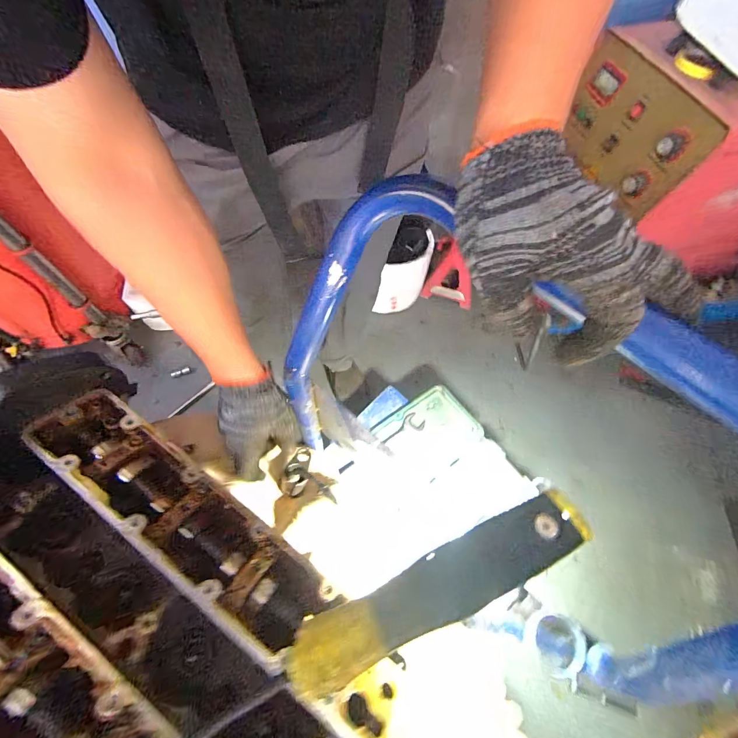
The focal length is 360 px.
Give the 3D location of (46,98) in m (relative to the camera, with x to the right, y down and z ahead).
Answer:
(-0.200, -0.168, 0.222)

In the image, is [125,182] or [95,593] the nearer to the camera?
[125,182]

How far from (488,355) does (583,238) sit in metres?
1.06

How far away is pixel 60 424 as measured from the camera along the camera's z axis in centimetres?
37.2

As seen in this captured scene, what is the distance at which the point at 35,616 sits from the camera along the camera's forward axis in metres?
0.28

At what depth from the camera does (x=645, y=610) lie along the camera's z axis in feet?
3.15

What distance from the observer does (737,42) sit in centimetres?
66.4

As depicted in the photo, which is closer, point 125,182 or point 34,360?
point 125,182

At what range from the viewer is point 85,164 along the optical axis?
0.814ft

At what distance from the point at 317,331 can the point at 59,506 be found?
32.3 centimetres

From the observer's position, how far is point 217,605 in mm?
314

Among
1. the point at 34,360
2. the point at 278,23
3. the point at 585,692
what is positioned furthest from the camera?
the point at 34,360

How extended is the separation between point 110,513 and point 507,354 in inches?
44.98

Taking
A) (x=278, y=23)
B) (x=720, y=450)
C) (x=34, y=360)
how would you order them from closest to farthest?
(x=278, y=23)
(x=34, y=360)
(x=720, y=450)

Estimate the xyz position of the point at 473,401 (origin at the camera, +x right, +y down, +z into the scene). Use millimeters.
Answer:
(331, 104, 1130)

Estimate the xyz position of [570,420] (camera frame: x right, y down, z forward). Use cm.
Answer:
(64.3, 16.3, 114.1)

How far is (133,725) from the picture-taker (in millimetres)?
261

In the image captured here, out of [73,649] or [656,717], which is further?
[656,717]

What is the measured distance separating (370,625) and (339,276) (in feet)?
0.96

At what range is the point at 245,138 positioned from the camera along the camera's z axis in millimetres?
366

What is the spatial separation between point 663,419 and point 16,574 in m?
1.64

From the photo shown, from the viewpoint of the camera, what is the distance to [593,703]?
0.82 m
